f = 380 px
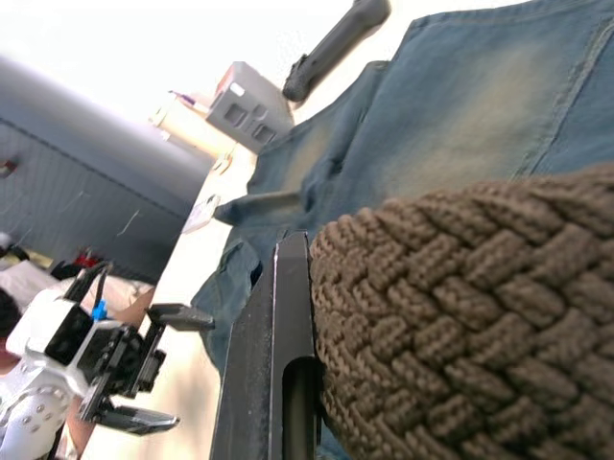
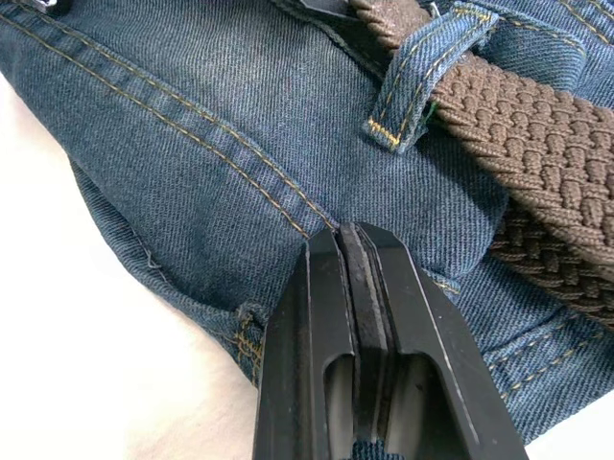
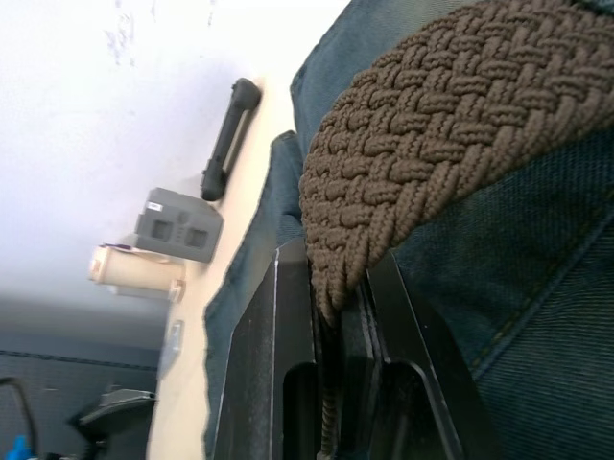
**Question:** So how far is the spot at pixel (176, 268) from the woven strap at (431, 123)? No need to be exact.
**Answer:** 84 cm

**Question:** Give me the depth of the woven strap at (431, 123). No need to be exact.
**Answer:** 6 cm

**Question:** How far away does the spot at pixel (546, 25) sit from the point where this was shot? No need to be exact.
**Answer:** 6 cm

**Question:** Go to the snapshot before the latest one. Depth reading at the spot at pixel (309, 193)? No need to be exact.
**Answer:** 10 cm

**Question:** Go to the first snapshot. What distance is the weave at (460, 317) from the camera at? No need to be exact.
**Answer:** 5 cm

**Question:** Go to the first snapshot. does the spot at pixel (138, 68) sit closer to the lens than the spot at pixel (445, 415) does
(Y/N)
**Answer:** N

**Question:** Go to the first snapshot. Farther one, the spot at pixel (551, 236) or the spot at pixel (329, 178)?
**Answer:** the spot at pixel (329, 178)

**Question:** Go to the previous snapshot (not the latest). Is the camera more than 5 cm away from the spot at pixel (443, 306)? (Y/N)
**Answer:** Y

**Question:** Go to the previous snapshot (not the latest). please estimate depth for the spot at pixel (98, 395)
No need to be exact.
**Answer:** 10 cm

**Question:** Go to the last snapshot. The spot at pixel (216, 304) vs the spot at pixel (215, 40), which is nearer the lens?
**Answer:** the spot at pixel (216, 304)

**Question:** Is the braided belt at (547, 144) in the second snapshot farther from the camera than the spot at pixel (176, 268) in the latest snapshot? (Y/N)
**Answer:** N

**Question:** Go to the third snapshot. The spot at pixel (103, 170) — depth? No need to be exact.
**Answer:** 74 cm

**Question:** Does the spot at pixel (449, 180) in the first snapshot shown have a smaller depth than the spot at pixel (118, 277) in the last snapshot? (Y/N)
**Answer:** Y

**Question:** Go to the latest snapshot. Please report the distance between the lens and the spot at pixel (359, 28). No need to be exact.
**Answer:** 30 cm

